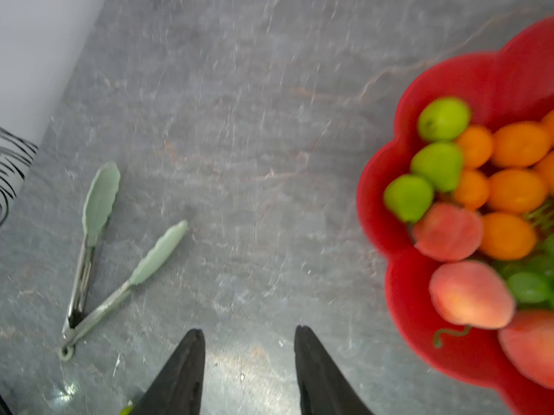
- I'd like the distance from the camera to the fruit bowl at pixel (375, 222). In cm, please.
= 19.1
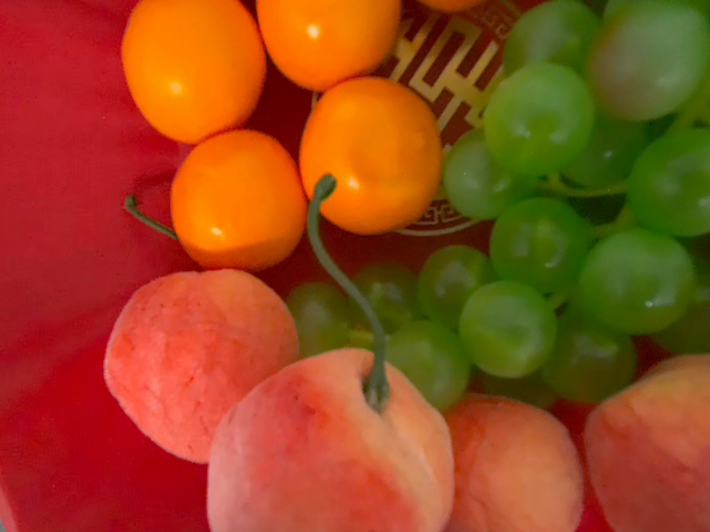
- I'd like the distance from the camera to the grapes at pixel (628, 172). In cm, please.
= 10.7
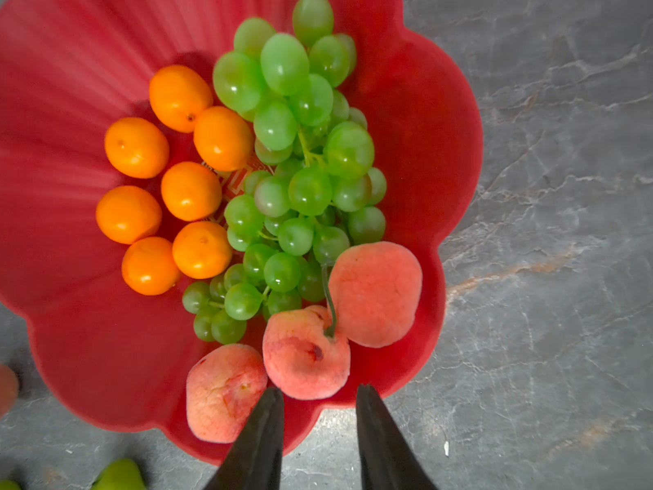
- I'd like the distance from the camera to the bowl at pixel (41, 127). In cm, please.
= 14.7
